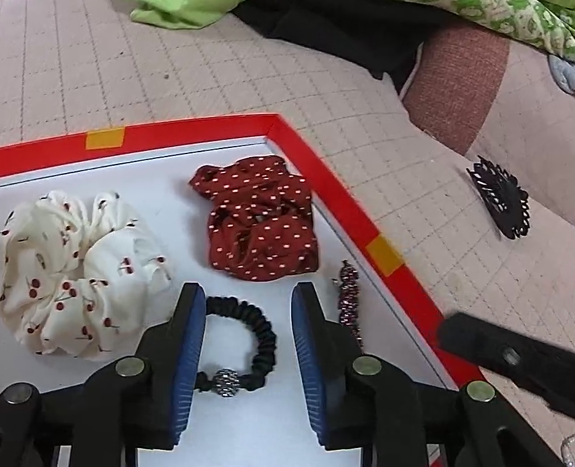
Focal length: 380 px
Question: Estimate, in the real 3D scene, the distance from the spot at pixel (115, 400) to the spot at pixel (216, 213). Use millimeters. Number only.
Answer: 141

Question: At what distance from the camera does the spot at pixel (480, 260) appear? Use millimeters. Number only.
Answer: 326

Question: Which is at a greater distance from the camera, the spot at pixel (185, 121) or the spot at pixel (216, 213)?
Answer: spot at pixel (185, 121)

